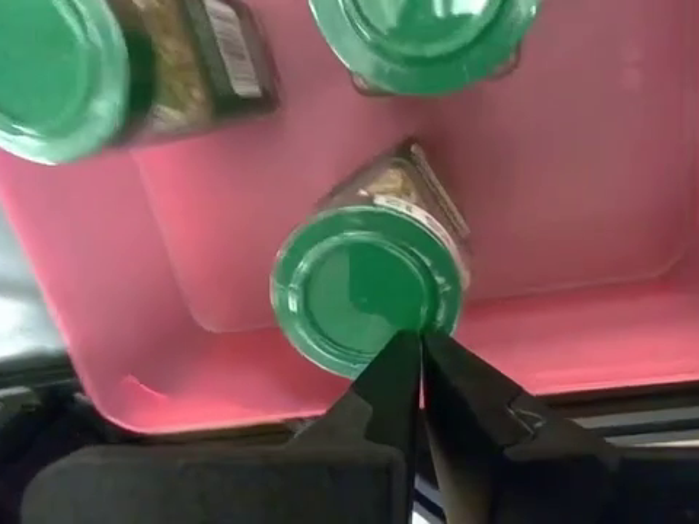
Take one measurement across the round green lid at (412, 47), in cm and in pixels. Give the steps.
Physical size ≈ 3.6 cm
Edges: (332, 47), (517, 47)
Apparent size = 517 - 332 = 185 px
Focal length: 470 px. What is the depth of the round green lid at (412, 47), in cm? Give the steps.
Depth = focal length · physical size / apparent size = 470 · 3.6 / 185 = 9.1 cm
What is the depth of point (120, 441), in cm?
25.5
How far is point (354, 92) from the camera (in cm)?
20.1
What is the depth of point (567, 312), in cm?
20.9
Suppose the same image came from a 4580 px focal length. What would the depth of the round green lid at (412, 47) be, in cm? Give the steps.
Depth = focal length · physical size / apparent size = 4580 · 3.6 / 185 = 89.1 cm
